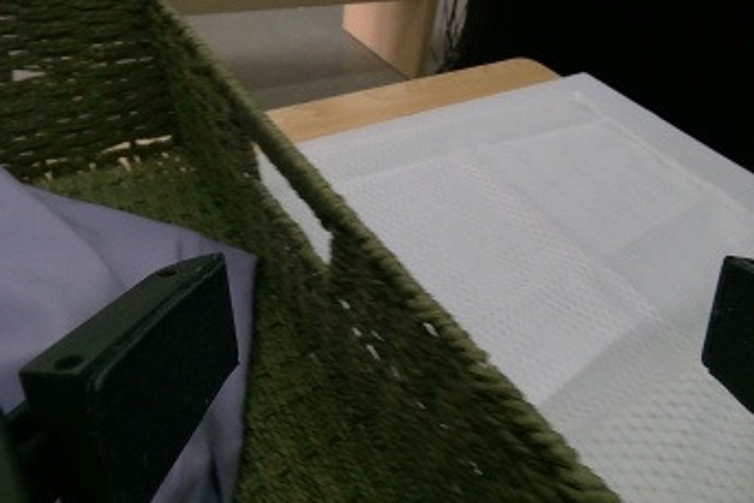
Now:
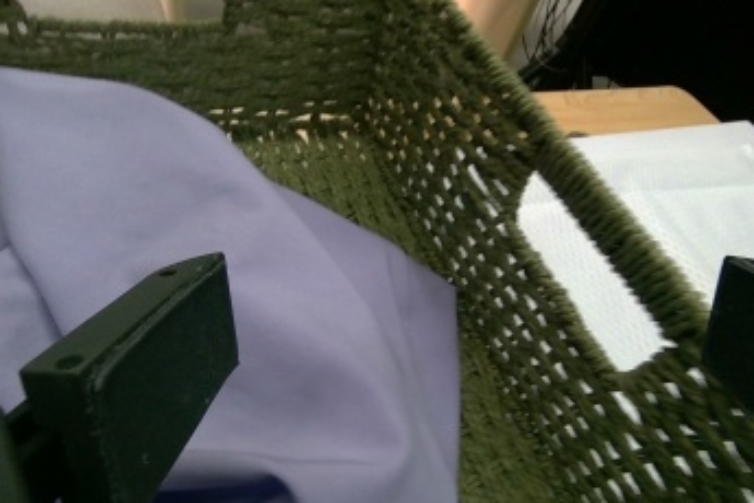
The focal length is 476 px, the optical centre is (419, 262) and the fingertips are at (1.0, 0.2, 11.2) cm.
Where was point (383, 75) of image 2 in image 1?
[173, 93]
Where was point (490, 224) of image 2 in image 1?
[248, 188]
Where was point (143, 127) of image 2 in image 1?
out of view
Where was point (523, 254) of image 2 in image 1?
[264, 203]
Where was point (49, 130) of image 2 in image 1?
out of view
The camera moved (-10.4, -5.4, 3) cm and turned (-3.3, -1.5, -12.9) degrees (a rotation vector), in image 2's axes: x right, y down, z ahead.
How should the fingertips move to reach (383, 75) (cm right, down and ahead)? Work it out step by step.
Same point in image 1: (173, 93)
Lens distortion: small
Without the rotation = (173, 93) rotated by (3.3, 1.5, 12.9) degrees = (230, 13)
Shift in x = 230 - 383 = -153 px
Pixels from centre = 230 - 419 = -189 px
Depth = (focal length × move right - pixels from centre × move ahead) / shift = (476 × (-10.4) - (-189) × 3) / (-153) = (-4950.4 - (-567)) / (-153) = -4383.4 / (-153) = 28.6 cm
Right of the camera = (x - centre x) × depth / focal length = (383 - 419) × 28.6 / 476 = -2.2 cm
Down from the camera = (y - centre y) × depth / focal length = (75 - 262) × 28.6 / 476 = -11.2 cm
From the fingertips = (right, down, depth) - fingertips = (-2.2, -11.2, 28.6) - (1.0, 0.2, 11.2) = (-3.2, -11.4, 17.4) cm
Between the fingers? no
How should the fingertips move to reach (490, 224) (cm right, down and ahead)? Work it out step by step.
Same point in image 1: (248, 188)
Lens distortion: small
Without the rotation = (248, 188) rotated by (3.3, 1.5, 12.9) degrees = (284, 125)
Shift in x = 284 - 490 = -206 px
Pixels from centre = 284 - 419 = -135 px
Depth = (focal length × move right - pixels from centre × move ahead) / shift = (476 × (-10.4) - (-135) × 3) / (-206) = (-4950.4 - (-405)) / (-206) = -4545.4 / (-206) = 22.1 cm
Right of the camera = (x - centre x) × depth / focal length = (490 - 419) × 22.1 / 476 = 3.3 cm
Down from the camera = (y - centre y) × depth / focal length = (224 - 262) × 22.1 / 476 = -1.8 cm
From the fingertips = (right, down, depth) - fingertips = (3.3, -1.8, 22.1) - (1.0, 0.2, 11.2) = (2.3, -2.0, 10.9) cm
Between the fingers? no
